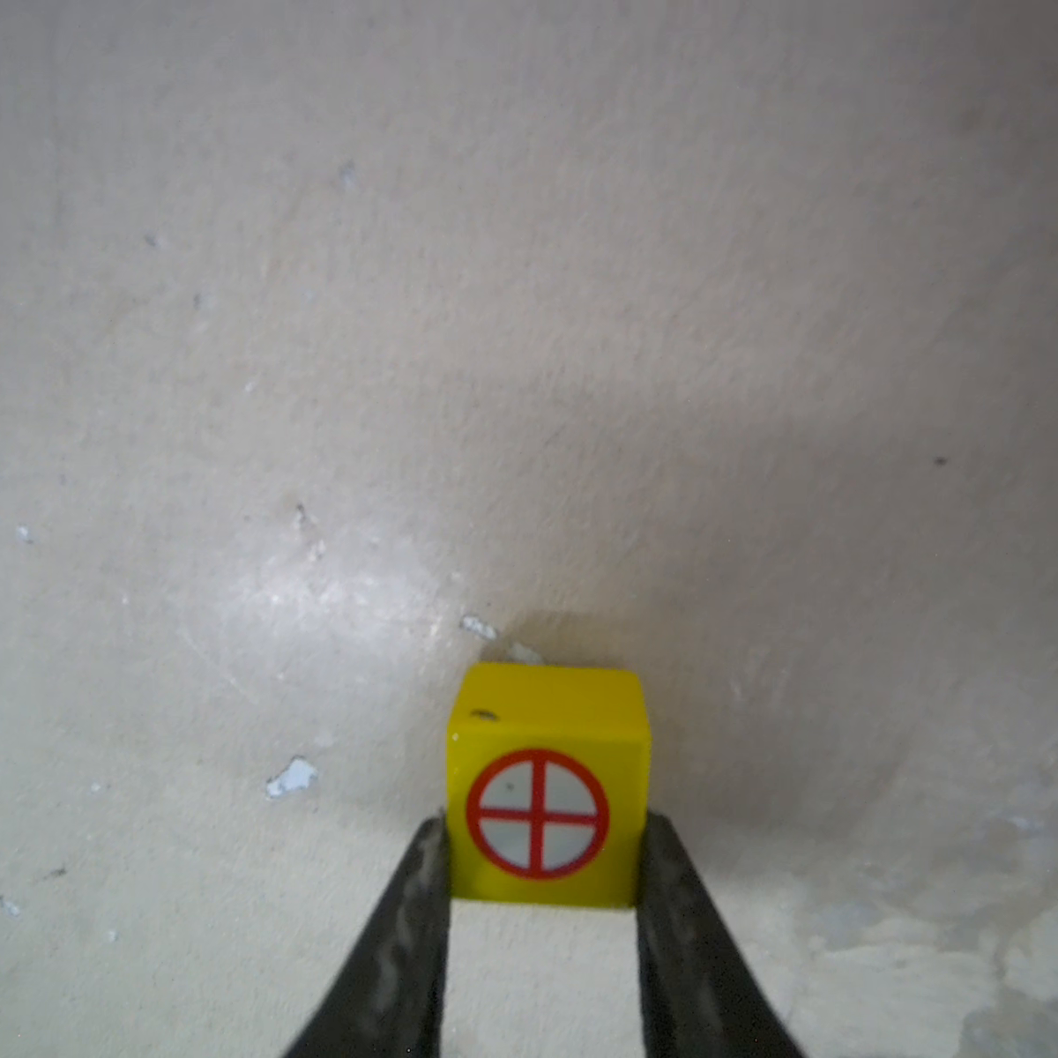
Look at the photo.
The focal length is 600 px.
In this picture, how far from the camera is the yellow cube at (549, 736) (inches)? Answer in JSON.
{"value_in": 3.3}
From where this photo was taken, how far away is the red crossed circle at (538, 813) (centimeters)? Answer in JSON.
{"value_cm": 8.6}
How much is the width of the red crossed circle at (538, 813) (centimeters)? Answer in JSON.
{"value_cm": 2.0}
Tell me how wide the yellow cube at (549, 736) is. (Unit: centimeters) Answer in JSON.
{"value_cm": 2.9}
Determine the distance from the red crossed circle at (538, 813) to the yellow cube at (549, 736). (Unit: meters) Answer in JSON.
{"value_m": 0.011}
